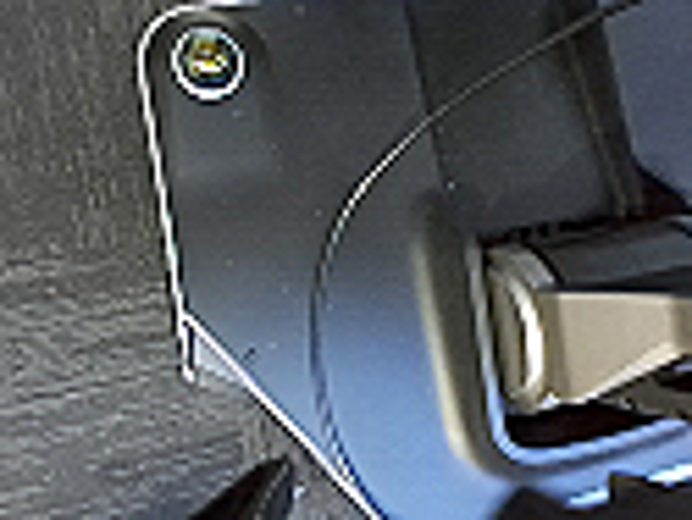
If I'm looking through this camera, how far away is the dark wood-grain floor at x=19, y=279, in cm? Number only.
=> 62.1
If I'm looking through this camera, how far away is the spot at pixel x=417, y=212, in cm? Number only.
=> 42.4
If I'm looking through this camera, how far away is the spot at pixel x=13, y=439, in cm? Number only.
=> 62.1
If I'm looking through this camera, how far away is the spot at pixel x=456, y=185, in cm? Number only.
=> 46.4
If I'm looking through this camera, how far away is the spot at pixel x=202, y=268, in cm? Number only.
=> 38.8
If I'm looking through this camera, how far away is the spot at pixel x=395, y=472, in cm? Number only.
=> 39.9
